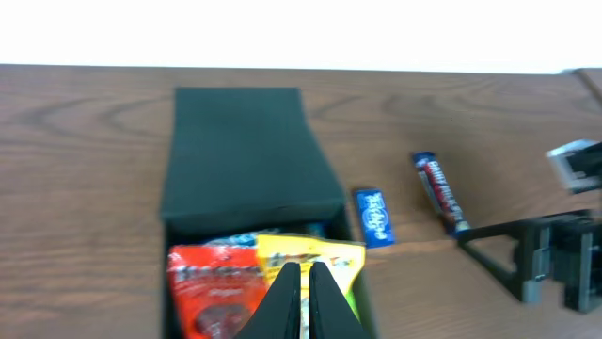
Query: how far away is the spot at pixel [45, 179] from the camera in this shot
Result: 368 mm.
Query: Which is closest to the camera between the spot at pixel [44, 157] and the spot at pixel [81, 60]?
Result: The spot at pixel [44, 157].
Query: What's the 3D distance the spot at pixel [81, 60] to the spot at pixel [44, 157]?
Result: 176 mm.
